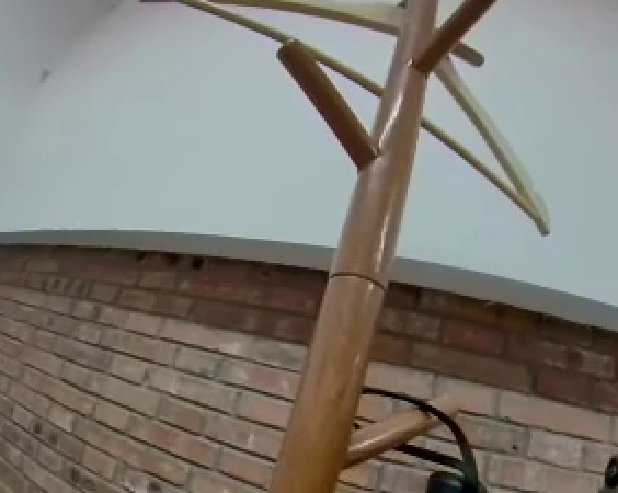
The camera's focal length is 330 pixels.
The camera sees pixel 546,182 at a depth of 21.5 in.
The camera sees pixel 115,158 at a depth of 33.7 in.
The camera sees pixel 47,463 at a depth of 23.1 in.
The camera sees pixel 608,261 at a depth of 17.7 in.
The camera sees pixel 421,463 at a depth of 18.0 in.
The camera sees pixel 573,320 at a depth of 19.6 in.
